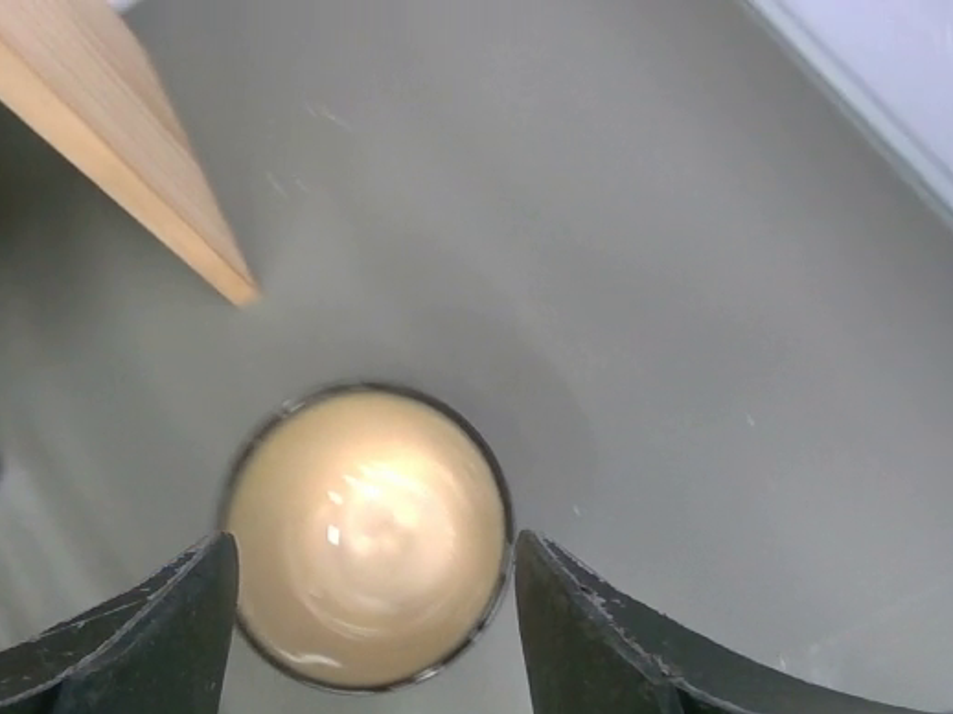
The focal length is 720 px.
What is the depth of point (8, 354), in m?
0.428
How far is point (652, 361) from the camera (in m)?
0.337
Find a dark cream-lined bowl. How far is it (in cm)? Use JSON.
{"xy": [367, 510], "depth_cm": 30.6}
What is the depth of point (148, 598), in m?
0.103
